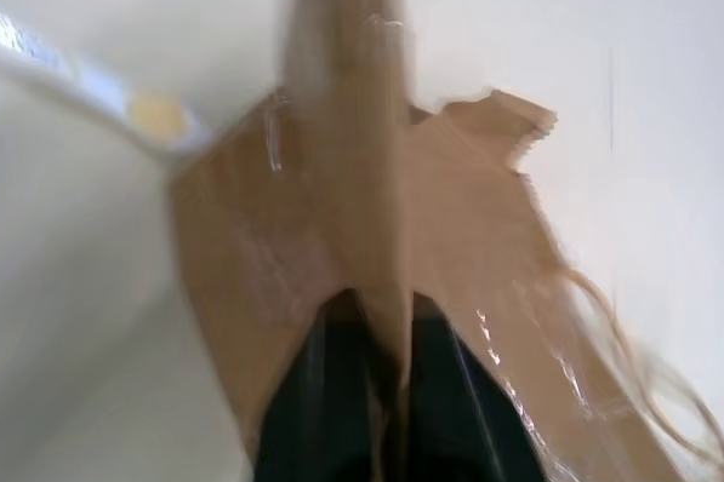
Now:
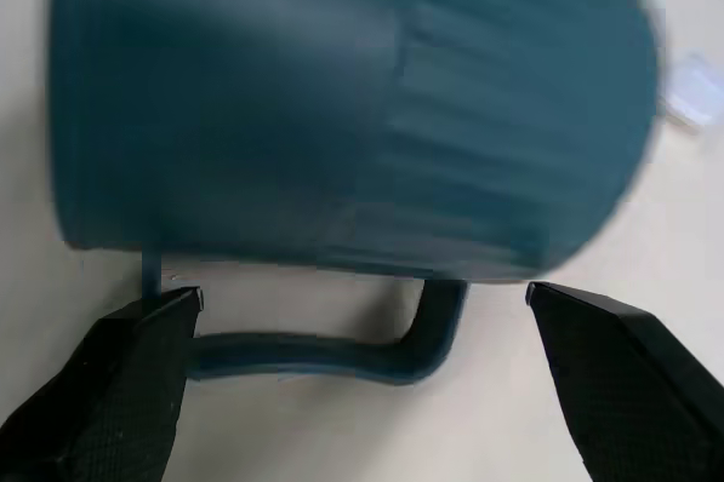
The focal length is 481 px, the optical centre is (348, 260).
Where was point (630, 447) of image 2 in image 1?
on the gripper
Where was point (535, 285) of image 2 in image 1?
on the gripper
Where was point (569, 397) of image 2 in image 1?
on the gripper
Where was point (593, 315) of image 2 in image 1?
on the gripper
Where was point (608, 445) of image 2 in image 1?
on the gripper
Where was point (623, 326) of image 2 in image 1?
on the gripper
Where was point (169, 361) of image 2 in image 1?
on the gripper
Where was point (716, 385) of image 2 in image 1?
on the gripper
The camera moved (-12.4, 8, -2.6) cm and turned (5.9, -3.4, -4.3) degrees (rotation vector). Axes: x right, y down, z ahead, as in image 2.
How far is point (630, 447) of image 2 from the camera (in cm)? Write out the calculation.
Same point in image 1: it moves with the camera, so can't triangulate
Estimated depth ≈ 6.8 cm
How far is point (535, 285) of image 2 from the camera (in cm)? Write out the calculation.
Same point in image 1: it moves with the camera, so can't triangulate
Estimated depth ≈ 10.0 cm
